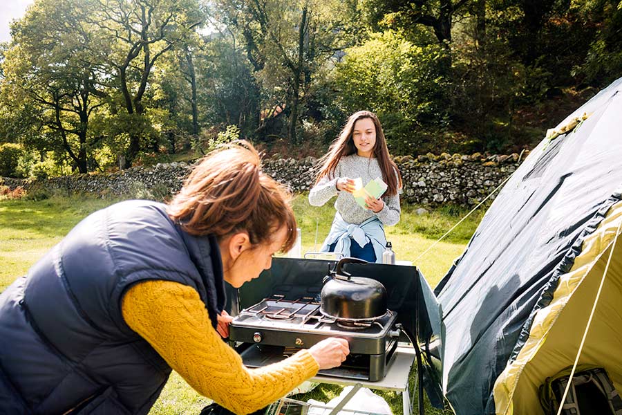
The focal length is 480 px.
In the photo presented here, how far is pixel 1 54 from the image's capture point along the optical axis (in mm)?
17703

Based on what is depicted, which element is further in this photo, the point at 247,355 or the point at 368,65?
the point at 368,65

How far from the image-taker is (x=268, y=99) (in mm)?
14539

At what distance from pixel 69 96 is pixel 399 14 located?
37.9 ft

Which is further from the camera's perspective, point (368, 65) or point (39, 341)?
point (368, 65)

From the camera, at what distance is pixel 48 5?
1380cm

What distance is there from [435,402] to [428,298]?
0.83 meters

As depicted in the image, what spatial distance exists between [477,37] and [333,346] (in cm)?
1068

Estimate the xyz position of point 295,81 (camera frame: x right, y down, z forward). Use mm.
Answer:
(-430, -3484, 13359)

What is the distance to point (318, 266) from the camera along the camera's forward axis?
206 cm

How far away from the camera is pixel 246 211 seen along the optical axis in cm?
112

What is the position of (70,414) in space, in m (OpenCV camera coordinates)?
(-0.50, 0.43, 1.01)

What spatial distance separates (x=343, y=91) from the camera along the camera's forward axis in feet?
37.1

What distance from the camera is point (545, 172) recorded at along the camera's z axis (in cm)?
237

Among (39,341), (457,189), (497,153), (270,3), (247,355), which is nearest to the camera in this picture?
(39,341)

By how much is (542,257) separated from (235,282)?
3.56 ft

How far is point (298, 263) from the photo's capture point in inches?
81.9

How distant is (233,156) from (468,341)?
52.9 inches

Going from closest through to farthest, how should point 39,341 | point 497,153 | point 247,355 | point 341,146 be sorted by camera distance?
1. point 39,341
2. point 247,355
3. point 341,146
4. point 497,153

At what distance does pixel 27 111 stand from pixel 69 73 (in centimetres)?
212

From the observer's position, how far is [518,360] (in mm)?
1578

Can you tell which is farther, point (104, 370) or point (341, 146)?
point (341, 146)

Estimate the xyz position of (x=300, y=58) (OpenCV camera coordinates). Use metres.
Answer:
(-0.29, -4.03, 13.10)
